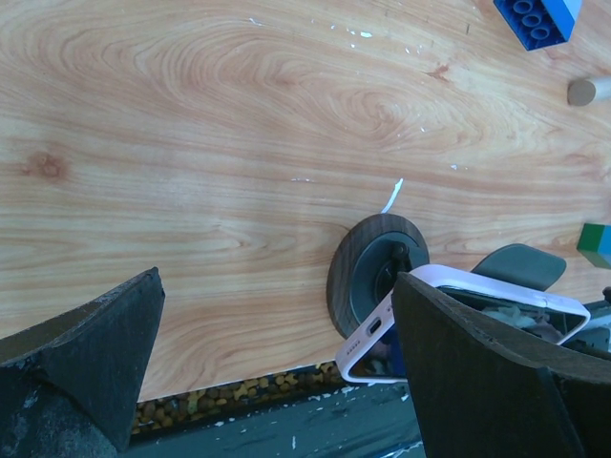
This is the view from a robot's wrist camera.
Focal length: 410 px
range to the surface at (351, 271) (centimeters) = 26.3
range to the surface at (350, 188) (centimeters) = 26.7
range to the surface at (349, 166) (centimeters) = 26.5
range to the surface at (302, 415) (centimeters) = 26.6
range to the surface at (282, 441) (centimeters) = 25.9
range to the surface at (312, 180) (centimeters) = 24.9
